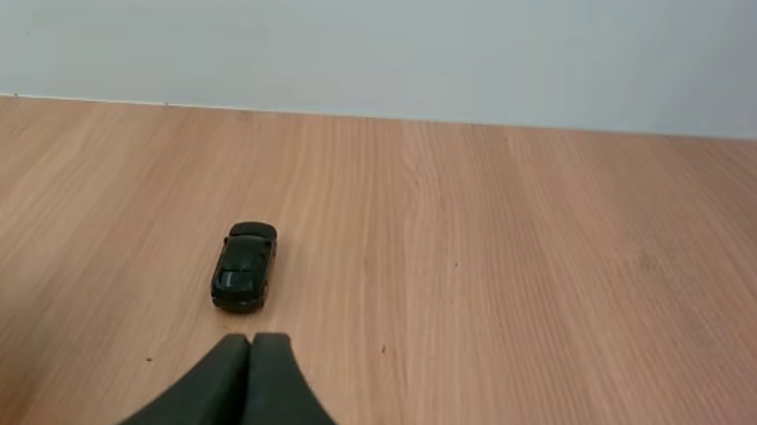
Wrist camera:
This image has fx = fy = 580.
- What's the car's width, in millimeters? Return JSON.
- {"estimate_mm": 28}
- From the camera, how far is the car, in millimeters? Return JSON.
- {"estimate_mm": 299}
